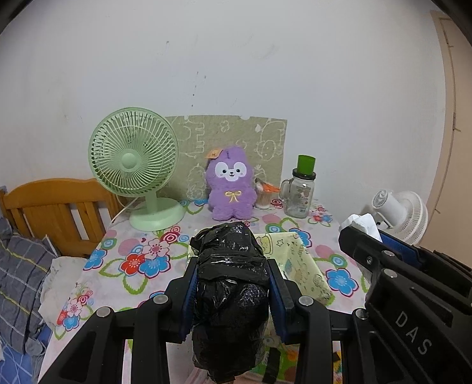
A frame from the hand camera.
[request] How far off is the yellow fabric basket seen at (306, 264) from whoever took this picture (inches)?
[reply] 11.3 in
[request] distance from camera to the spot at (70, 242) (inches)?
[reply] 25.3 in
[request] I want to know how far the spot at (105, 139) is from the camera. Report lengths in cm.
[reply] 34.2 cm
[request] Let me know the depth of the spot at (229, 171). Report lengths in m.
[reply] 0.554 m
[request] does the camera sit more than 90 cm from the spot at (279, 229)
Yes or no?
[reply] no
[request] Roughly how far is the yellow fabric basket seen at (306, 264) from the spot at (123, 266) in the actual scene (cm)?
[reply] 37.5 cm
